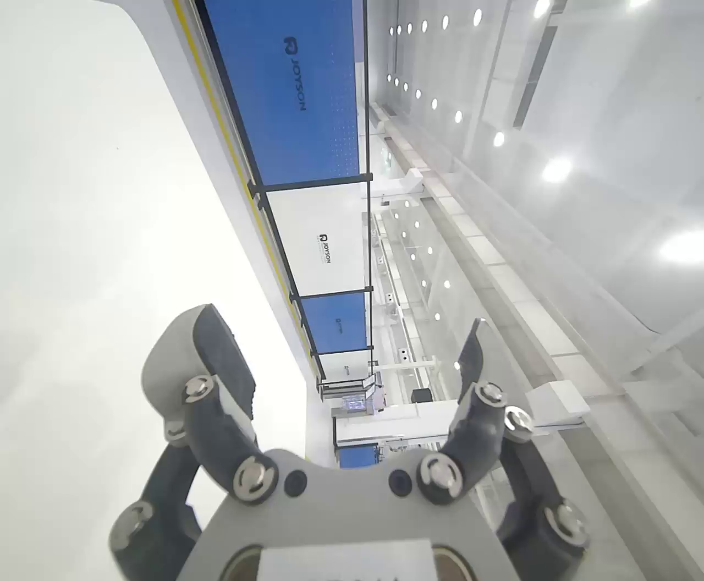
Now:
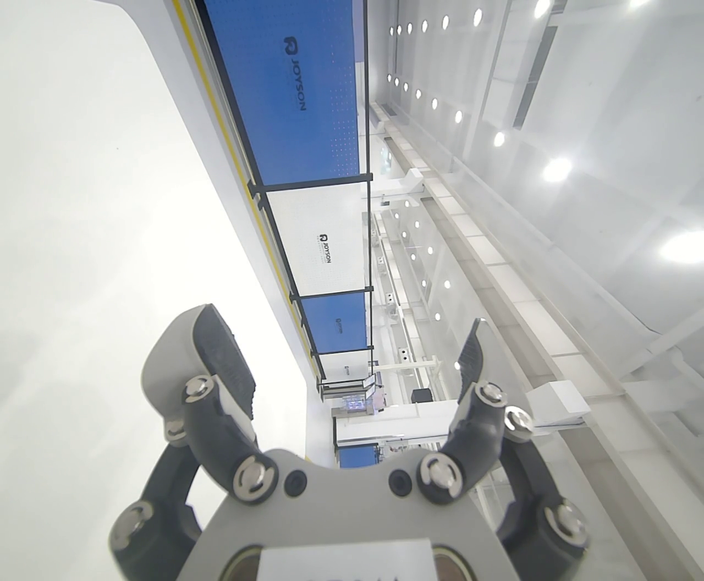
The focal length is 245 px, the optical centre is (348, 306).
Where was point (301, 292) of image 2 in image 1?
[301, 293]
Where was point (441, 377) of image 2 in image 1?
[441, 377]
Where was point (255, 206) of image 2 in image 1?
[255, 206]
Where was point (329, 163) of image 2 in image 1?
[329, 163]
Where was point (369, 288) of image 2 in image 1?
[369, 288]
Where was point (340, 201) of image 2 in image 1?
[340, 201]
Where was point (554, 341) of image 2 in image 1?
[554, 341]
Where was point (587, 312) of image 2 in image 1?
[586, 312]
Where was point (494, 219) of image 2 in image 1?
[494, 219]
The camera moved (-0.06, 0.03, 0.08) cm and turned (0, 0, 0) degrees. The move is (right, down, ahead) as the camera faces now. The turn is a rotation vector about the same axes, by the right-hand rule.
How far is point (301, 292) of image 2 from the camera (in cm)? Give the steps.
Same point in image 1: (301, 293)
Lens distortion: small
With the camera's turn undone = (301, 293) rotated by (0, 0, 0) degrees = (301, 293)
Disparity in y = 293 − 292 = 1 px, too small to triangulate
Estimated depth ≈ 304.3 cm
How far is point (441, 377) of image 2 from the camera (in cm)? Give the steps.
Same point in image 1: (441, 377)
Lens distortion: small
With the camera's turn undone = (441, 377) rotated by (0, 0, 0) degrees = (441, 377)
Disparity in x = 441 − 441 = 0 px, too small to triangulate
Estimated depth ≈ 519.9 cm
